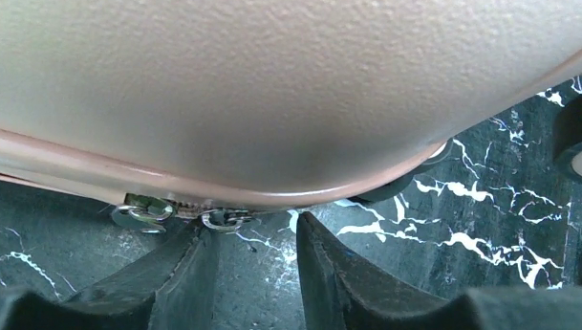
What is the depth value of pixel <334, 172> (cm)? 9.1 centimetres
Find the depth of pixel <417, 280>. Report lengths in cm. 25.9 centimetres
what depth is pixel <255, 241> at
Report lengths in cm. 23.5 centimetres
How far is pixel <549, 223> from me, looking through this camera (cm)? 29.7 centimetres
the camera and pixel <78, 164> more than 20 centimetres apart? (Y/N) N
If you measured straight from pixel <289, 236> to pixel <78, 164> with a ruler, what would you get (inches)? 6.5 inches
